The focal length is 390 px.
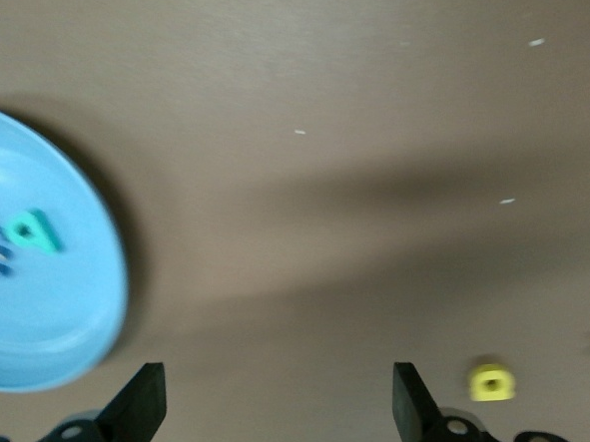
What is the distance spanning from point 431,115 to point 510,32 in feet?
0.186

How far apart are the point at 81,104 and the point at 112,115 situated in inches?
0.79

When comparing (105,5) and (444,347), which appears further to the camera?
(444,347)

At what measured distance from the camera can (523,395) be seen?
0.859 ft

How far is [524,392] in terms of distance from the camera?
0.857ft

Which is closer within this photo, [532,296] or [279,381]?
[532,296]

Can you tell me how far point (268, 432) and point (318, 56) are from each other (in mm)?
267

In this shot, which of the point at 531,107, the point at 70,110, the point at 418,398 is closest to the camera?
the point at 418,398

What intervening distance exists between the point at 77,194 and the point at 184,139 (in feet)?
0.246

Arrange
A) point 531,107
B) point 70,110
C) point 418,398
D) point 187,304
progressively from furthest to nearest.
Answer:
point 187,304 > point 70,110 > point 531,107 > point 418,398

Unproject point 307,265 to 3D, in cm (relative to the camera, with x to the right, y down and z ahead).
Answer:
(0.9, 2.9, 25.2)

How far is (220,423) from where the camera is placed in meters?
0.295

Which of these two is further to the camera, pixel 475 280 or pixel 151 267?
pixel 151 267

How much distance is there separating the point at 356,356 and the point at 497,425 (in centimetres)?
11.5

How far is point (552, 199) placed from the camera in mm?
223

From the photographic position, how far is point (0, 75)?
0.238m

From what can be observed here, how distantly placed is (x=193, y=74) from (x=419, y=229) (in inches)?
6.45

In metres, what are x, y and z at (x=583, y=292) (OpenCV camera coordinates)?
(0.182, 0.045, 0.237)

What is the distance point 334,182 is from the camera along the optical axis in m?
0.235

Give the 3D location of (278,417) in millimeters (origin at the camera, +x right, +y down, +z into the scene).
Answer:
(-13, 148, 288)

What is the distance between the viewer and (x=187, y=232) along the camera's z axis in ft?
0.831

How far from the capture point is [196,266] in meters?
0.260

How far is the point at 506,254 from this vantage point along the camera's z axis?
9.28 inches
